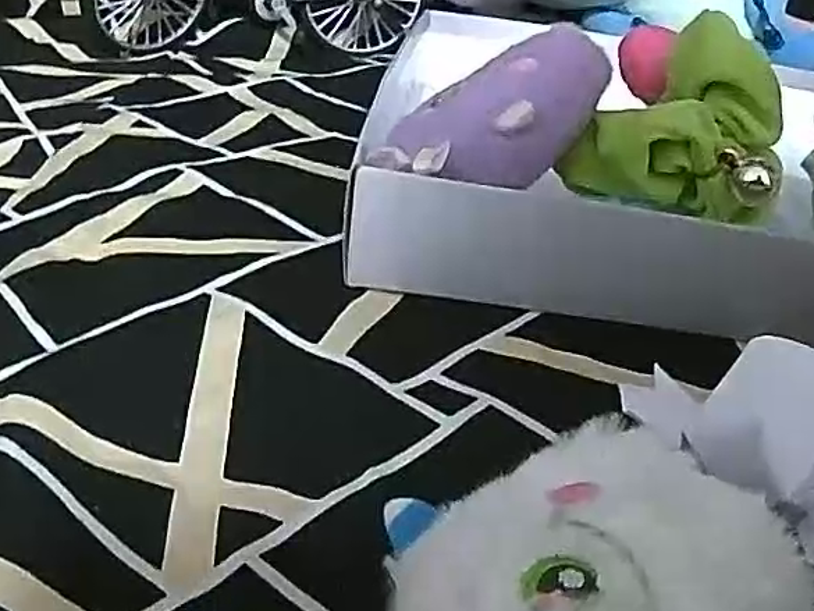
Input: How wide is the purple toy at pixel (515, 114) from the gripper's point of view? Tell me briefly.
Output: Somewhere near 35 millimeters.
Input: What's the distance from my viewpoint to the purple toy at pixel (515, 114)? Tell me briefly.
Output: Close to 267 millimeters.
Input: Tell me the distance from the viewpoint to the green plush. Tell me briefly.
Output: I'd estimate 279 millimeters.
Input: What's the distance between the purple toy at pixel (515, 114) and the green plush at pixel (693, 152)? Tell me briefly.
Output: 50 millimeters
